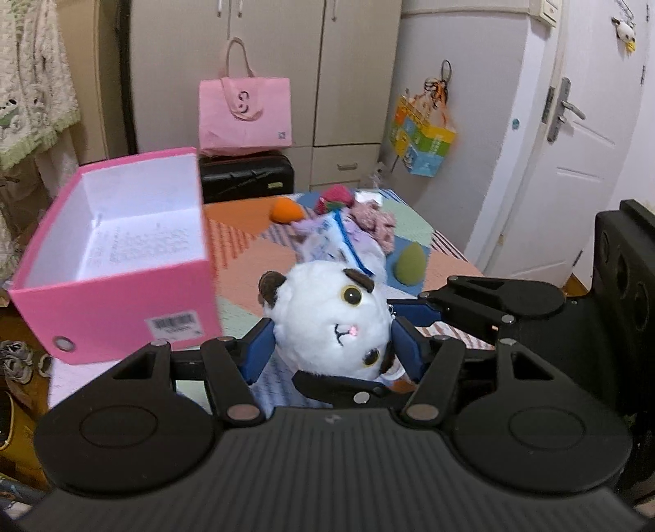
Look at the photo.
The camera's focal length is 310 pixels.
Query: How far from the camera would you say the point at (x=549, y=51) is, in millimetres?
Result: 566
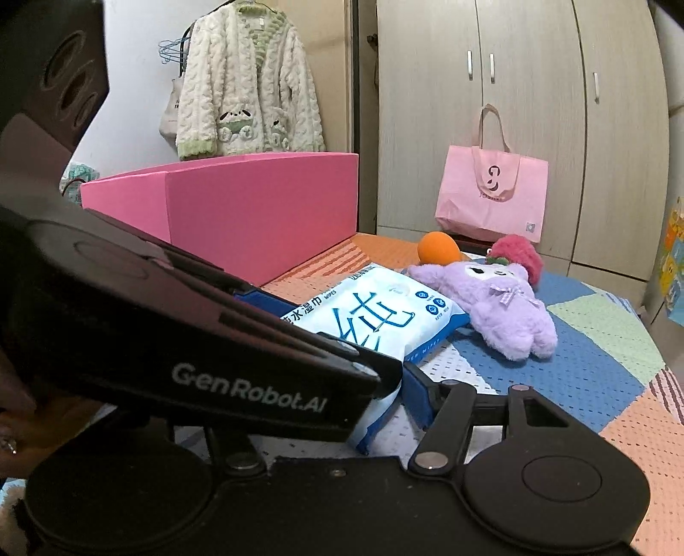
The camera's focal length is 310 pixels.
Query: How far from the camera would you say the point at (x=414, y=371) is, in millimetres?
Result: 130
